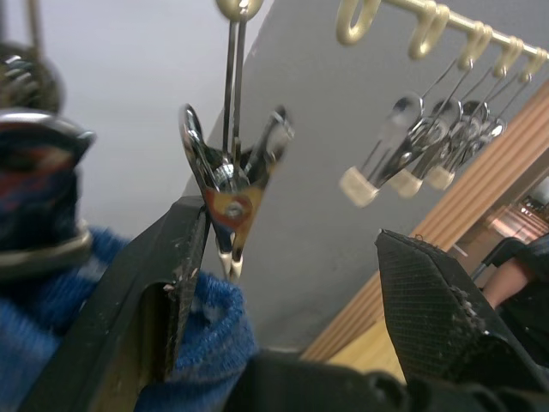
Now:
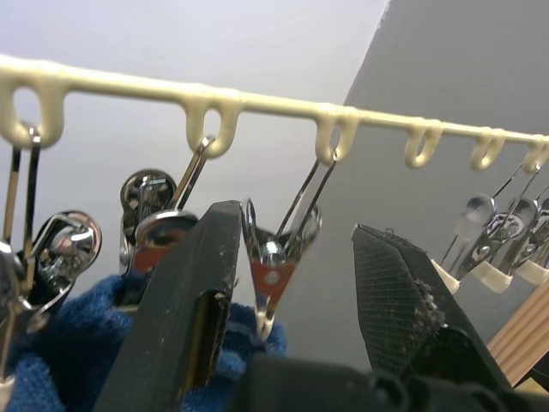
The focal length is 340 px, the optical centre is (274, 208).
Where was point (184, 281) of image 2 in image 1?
on the gripper
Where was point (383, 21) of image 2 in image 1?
out of view
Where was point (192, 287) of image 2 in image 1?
on the gripper
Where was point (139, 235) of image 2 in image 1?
on the gripper
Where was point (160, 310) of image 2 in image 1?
on the gripper
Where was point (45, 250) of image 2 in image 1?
on the gripper
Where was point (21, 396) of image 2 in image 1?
out of view
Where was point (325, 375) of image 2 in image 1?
on the gripper
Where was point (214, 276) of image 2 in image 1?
on the gripper
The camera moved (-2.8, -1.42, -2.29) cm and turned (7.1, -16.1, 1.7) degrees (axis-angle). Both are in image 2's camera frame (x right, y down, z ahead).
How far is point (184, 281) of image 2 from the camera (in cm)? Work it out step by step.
In image 1: it moves with the camera, so can't triangulate
Depth: about 6.6 cm
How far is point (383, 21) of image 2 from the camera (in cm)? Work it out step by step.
In image 1: out of view, so can't triangulate
Depth: about 78.4 cm
